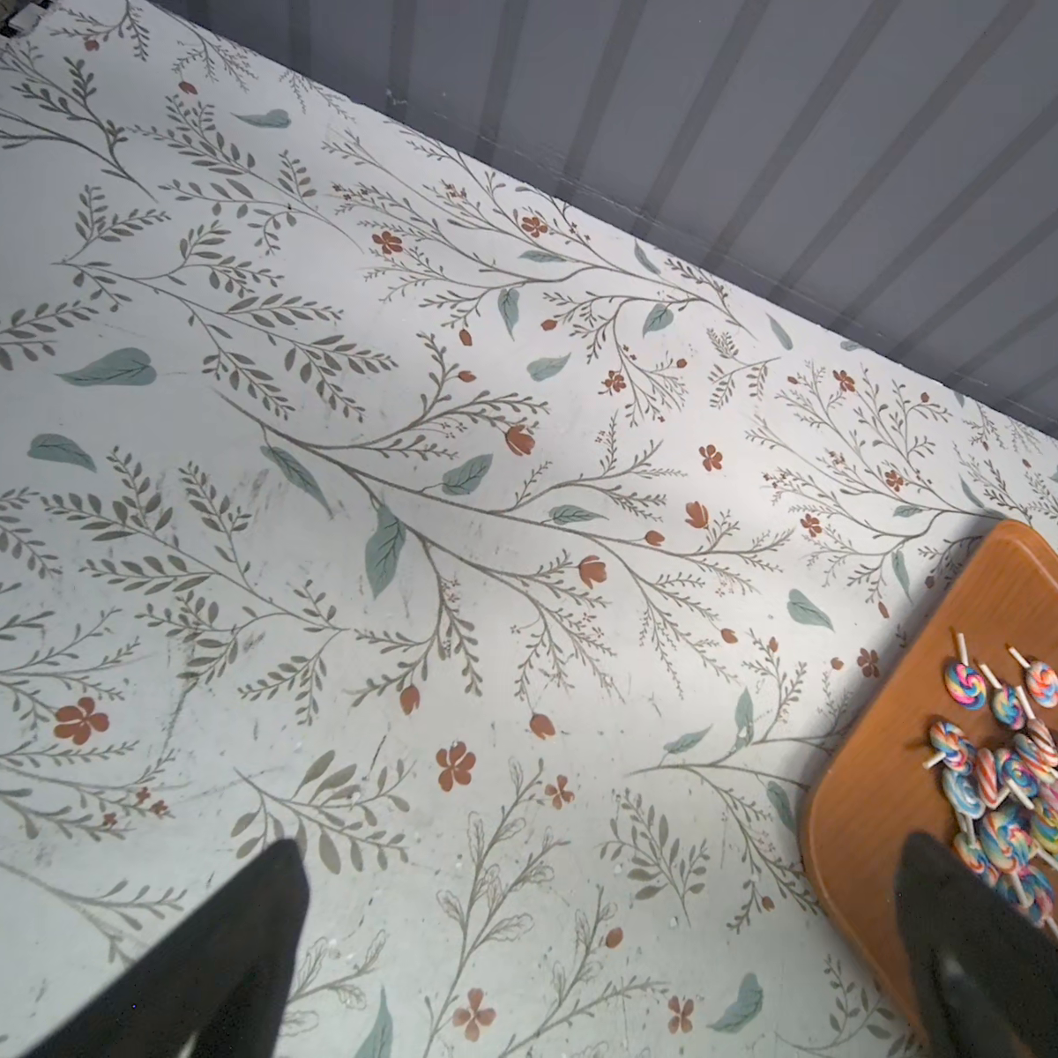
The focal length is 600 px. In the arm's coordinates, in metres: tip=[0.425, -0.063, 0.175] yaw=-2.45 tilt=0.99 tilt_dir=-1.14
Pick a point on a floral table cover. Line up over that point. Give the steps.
Floral table cover: at (299, 413)
Spot straight below the gripper: (440, 856)
Error right in the picture ≈ -0.084 m
Error up in the picture ≈ 0.170 m
Picture right, in the arm's axes = (cos(yaw), sin(yaw)) = (cos(-2.45), sin(-2.45)) = (-0.770, -0.638)
Picture up, in the arm's axes = (-sin(yaw), cos(yaw)) = (0.638, -0.770)
Move = error right * picture right + error up * picture up = -0.084 * (-0.770, -0.638) + 0.170 * (0.638, -0.770) = (0.173, -0.077) m
Target = tip + move = (0.425, -0.063) + (0.173, -0.077) = (0.598, -0.140) m
Distance to move = sqrt(0.173^2 + (-0.077)^2) = 0.189 m
Lined up already (within 0.02 m)? 0.189 >= 0.02, so no
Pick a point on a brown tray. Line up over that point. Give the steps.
Brown tray: at (1032, 586)
Spot straight below the gripper: (440, 856)
Error right in the picture ≈ 0.386 m
Error up in the picture ≈ 0.154 m
Picture right, in the arm's axes = (cos(yaw), sin(yaw)) = (cos(-2.45), sin(-2.45)) = (-0.770, -0.638)
Picture up, in the arm's axes = (-sin(yaw), cos(yaw)) = (0.638, -0.770)
Move = error right * picture right + error up * picture up = 0.386 * (-0.770, -0.638) + 0.154 * (0.638, -0.770) = (-0.199, -0.365) m
Target = tip + move = (0.425, -0.063) + (-0.199, -0.365) = (0.226, -0.428) m
Distance to move = sqrt((-0.199)^2 + (-0.365)^2) = 0.416 m
Lined up already (within 0.02 m)? 0.416 >= 0.02, so no
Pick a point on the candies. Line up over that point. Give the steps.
Candies: at (1024, 787)
Spot straight below the gripper: (440, 856)
Error right in the picture ≈ 0.307 m
Error up in the picture ≈ 0.030 m
Picture right, in the arm's axes = (cos(yaw), sin(yaw)) = (cos(-2.45), sin(-2.45)) = (-0.770, -0.638)
Picture up, in the arm's axes = (-sin(yaw), cos(yaw)) = (0.638, -0.770)
Move = error right * picture right + error up * picture up = 0.307 * (-0.770, -0.638) + 0.030 * (0.638, -0.770) = (-0.217, -0.219) m
Target = tip + move = (0.425, -0.063) + (-0.217, -0.219) = (0.208, -0.282) m
Distance to move = sqrt((-0.217)^2 + (-0.219)^2) = 0.308 m
Lined up already (within 0.02 m)? 0.308 >= 0.02, so no
